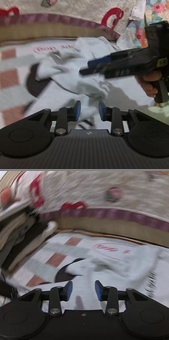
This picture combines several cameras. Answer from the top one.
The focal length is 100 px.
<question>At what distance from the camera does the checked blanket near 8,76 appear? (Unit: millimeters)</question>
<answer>214 millimeters</answer>
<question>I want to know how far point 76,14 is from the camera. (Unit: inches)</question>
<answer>15.4 inches</answer>
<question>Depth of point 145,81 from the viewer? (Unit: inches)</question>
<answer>6.1 inches</answer>
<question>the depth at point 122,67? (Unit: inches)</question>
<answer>5.0 inches</answer>
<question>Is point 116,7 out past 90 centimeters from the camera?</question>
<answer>nope</answer>
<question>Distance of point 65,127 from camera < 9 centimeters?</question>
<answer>yep</answer>
